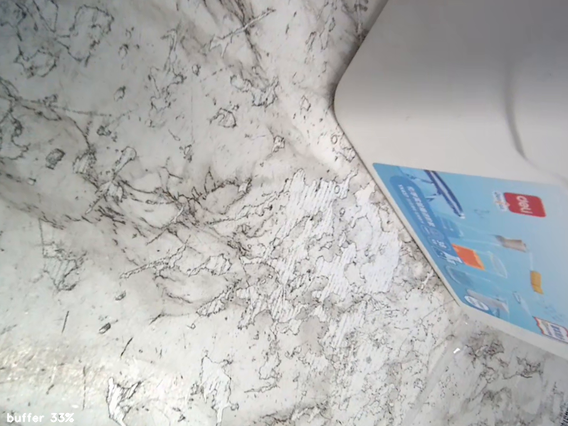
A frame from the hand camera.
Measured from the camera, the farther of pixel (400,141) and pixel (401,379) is pixel (401,379).
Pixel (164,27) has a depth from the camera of 18.0 cm.
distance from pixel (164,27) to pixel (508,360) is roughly 51.1 cm
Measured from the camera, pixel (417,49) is 21.9 cm away.
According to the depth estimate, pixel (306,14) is 23.7 cm from the camera.
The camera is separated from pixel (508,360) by 51.1 cm.
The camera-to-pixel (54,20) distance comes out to 14.8 cm.
